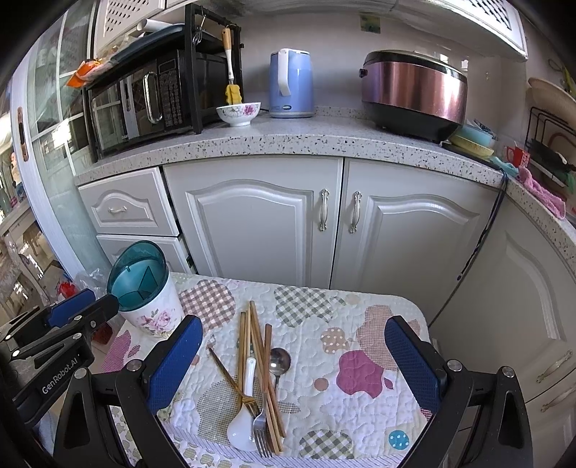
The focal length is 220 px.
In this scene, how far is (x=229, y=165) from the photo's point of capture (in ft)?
1.467

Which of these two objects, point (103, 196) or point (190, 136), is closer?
point (190, 136)

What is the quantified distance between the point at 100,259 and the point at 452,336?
1418 millimetres

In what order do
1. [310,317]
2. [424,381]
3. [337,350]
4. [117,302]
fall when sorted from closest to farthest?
[424,381], [117,302], [337,350], [310,317]

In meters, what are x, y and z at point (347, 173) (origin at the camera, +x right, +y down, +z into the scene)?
(0.118, -0.172, 0.430)

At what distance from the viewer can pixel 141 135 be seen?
48.8cm

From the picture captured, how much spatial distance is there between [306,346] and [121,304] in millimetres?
310

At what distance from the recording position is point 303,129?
1.404 feet

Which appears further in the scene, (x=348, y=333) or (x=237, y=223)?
(x=237, y=223)

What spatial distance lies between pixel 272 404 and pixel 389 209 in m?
0.452

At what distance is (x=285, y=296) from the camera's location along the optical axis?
411mm

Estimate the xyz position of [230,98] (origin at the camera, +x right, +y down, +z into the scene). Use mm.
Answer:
(-194, -510, 571)

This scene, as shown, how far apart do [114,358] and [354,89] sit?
1053 millimetres

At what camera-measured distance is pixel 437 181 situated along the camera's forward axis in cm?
39.2

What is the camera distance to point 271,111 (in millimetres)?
616

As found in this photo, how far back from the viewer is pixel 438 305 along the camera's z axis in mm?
660

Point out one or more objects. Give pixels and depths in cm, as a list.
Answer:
- fork [260,428]: 22.9 cm
- metal spoon [280,360]: 31.5 cm
- utensil holder [138,275]: 32.8 cm
- white ceramic spoon [244,413]: 24.1 cm
- tabletop [360,317]: 36.9 cm

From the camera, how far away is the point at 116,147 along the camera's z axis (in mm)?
526
